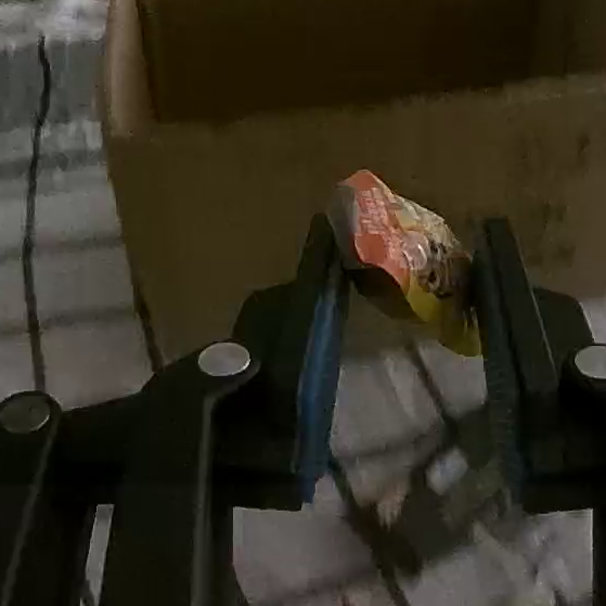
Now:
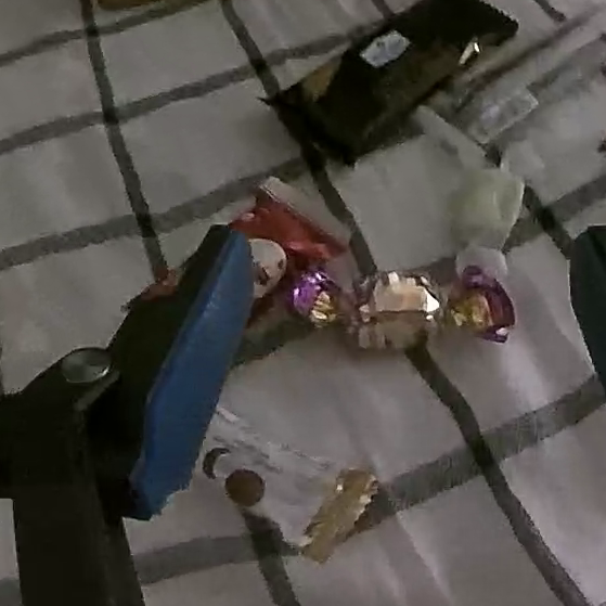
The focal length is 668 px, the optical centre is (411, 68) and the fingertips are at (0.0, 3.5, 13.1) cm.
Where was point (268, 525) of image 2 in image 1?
out of view
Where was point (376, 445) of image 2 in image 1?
out of view
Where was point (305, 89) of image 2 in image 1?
[379, 510]
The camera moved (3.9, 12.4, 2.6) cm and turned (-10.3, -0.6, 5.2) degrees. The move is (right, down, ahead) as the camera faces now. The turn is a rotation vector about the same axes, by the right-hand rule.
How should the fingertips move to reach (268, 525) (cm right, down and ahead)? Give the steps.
In image 1: out of view, so can't triangulate
Depth by eye ≈ 12.9 cm
Right of the camera ≈ -3.4 cm
Down from the camera ≈ 10.8 cm
From the fingertips = (right, down, depth) - fingertips = (-3.4, 10.8, 12.9) - (0.0, 3.5, 13.1) = (-3.4, 7.3, -0.2) cm
Between the fingers? no
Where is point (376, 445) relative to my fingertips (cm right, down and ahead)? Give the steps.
In image 1: out of view, so can't triangulate
Depth by eye ≈ 14.6 cm
Right of the camera ≈ -0.8 cm
Down from the camera ≈ 9.3 cm
From the fingertips = (right, down, depth) - fingertips = (-0.8, 9.3, 14.6) - (0.0, 3.5, 13.1) = (-0.8, 5.8, 1.5) cm
Between the fingers? no
